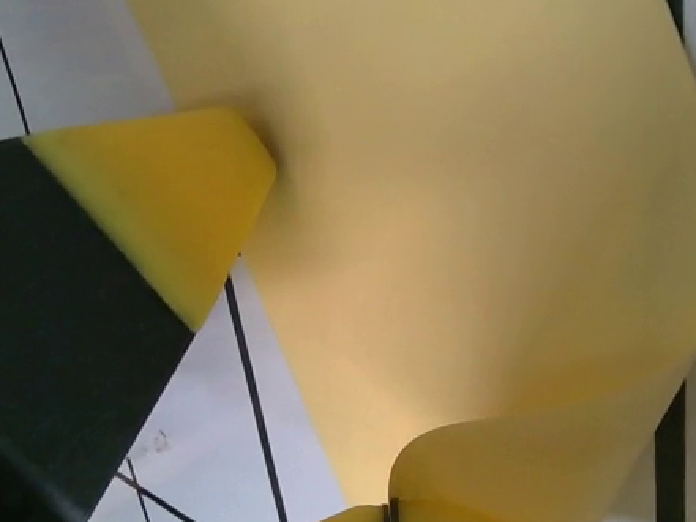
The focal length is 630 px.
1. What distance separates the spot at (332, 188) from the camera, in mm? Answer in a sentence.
Measured from the camera, the spot at (332, 188) is 114 mm away.
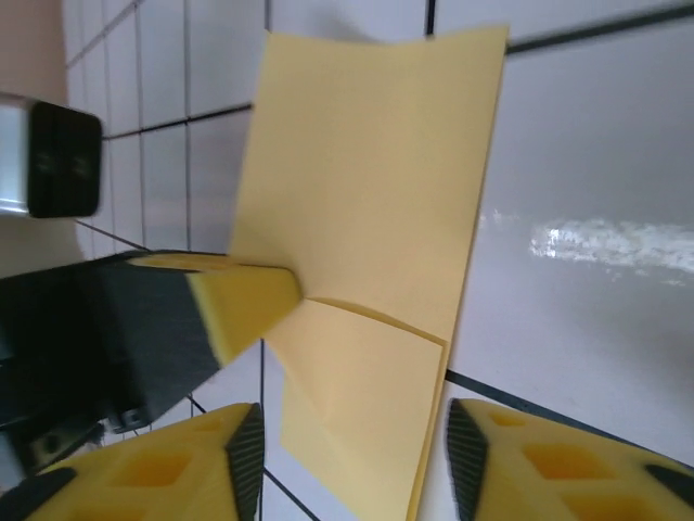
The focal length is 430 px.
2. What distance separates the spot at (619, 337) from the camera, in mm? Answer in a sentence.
Measured from the camera, the spot at (619, 337) is 104 mm away.
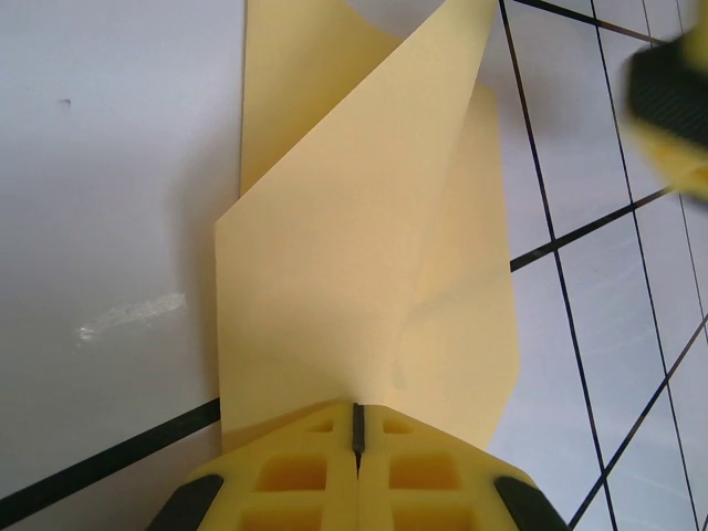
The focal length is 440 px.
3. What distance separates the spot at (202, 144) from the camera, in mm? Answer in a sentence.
Measured from the camera, the spot at (202, 144) is 85 mm away.
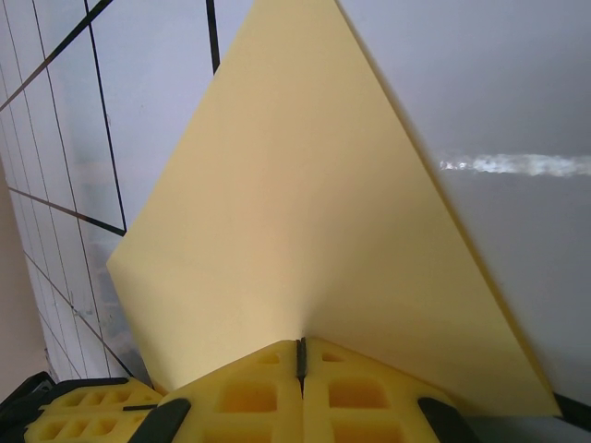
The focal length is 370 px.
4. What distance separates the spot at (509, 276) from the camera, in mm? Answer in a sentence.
Measured from the camera, the spot at (509, 276) is 56 mm away.
